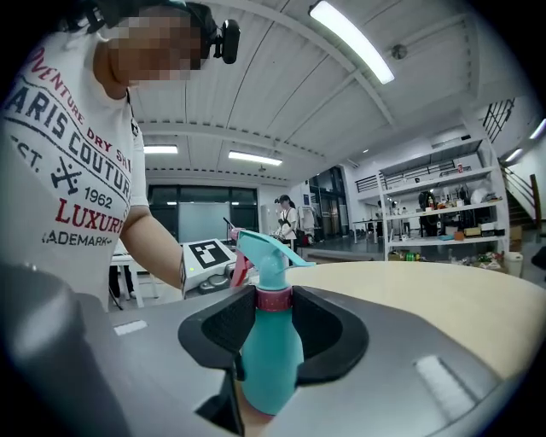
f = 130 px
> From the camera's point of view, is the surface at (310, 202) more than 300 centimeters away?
Yes
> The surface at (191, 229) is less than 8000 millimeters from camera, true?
Yes
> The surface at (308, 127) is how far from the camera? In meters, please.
2.141 meters or so.
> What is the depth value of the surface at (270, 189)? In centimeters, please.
Depth: 460.3 centimeters.
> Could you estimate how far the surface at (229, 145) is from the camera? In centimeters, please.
Depth: 254.0 centimeters.
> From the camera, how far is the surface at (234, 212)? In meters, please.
The camera is 4.289 meters from the surface at (234, 212).
